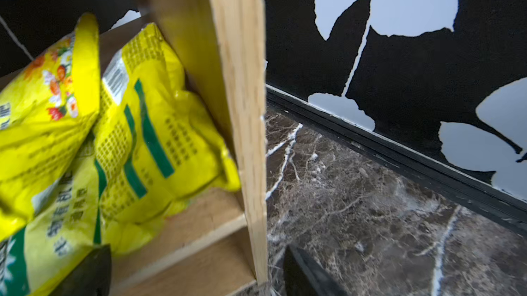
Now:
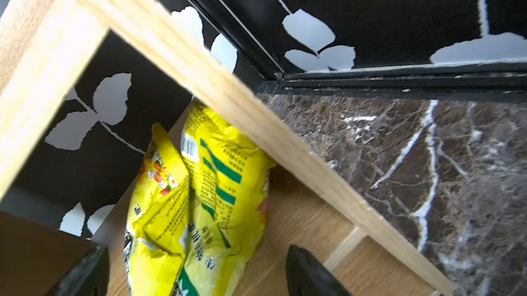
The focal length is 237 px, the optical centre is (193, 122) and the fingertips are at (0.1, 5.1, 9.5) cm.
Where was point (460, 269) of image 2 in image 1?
[271, 241]
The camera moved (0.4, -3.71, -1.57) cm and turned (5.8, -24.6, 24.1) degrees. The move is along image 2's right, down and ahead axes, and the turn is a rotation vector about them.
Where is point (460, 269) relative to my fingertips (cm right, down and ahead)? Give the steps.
Same point in image 1: (271, 241)
Lens distortion: small, but non-square pixels can throw off triangulation
Depth ≈ 19.9 cm
Right of the camera ≈ 22.5 cm
Down from the camera ≈ 11.6 cm
From the fingertips = (right, down, depth) − fingertips = (22.5, 11.6, 19.9) − (0.1, 5.1, 9.5) = (22.4, 6.5, 10.4) cm
If I closed now, would that point be between the fingertips? no
